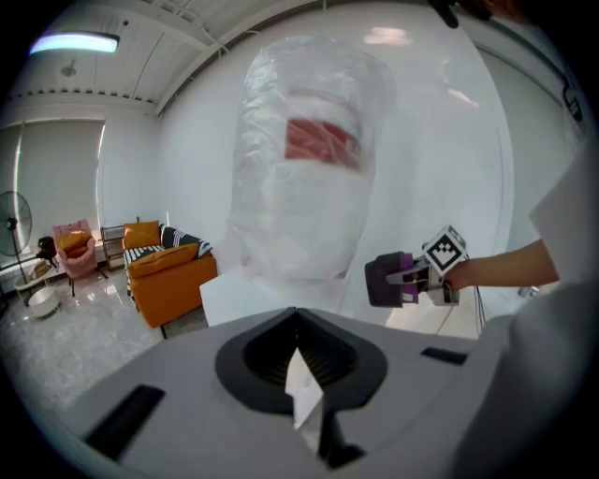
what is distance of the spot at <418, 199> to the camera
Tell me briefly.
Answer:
The z-distance from the camera to the spot at <418, 199> is 45.8 centimeters.
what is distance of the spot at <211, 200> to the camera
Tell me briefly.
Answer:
The z-distance from the camera to the spot at <211, 200> is 103.5 centimeters.
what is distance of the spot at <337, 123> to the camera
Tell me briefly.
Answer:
The z-distance from the camera to the spot at <337, 123> is 14.7 centimeters.
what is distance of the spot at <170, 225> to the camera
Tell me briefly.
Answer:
The z-distance from the camera to the spot at <170, 225> is 162.3 centimeters.
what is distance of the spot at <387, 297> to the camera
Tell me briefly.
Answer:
The z-distance from the camera to the spot at <387, 297> is 31.9 centimeters.
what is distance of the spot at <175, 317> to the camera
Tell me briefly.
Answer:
The z-distance from the camera to the spot at <175, 317> is 83.2 centimeters.
